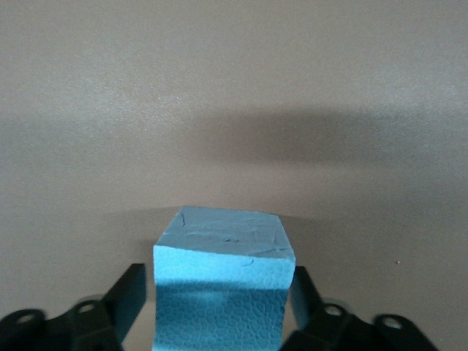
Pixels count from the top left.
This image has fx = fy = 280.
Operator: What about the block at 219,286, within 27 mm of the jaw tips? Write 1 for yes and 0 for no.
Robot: 0
